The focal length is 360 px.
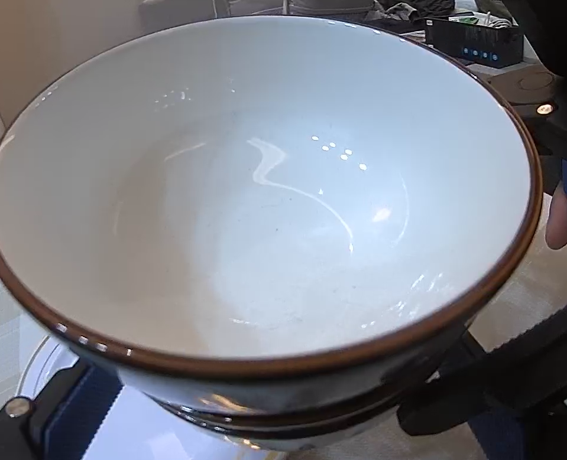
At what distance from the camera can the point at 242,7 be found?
46.55 inches

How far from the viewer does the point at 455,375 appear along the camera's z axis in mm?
69

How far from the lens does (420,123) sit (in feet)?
0.333

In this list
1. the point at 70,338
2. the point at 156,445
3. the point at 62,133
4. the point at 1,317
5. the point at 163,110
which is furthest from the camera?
the point at 1,317

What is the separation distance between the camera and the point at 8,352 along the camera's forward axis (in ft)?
0.795

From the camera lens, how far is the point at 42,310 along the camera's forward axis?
0.135 feet

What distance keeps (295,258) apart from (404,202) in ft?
0.125

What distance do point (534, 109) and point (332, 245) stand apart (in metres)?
0.097

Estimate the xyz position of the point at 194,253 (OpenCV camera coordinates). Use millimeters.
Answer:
(-28, 7, 113)

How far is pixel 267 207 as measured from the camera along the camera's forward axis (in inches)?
4.82

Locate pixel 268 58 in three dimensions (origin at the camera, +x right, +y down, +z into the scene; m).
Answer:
(-0.006, -0.061, 0.118)

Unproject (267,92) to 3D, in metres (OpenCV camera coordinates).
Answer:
(-0.006, -0.050, 0.123)

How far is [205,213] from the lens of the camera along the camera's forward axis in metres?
0.119

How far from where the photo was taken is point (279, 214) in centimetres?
12.1

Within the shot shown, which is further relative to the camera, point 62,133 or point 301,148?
point 301,148

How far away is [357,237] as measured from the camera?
11.2 centimetres

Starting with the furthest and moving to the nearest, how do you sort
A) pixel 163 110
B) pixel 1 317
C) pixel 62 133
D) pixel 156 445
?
pixel 1 317
pixel 156 445
pixel 163 110
pixel 62 133

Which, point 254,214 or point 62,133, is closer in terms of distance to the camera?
point 62,133

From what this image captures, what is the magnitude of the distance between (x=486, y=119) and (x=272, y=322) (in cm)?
8.0

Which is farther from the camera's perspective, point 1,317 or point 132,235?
point 1,317

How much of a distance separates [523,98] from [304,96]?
0.093 m

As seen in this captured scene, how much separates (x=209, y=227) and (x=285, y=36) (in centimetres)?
7.1

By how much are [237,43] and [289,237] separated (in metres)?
0.070
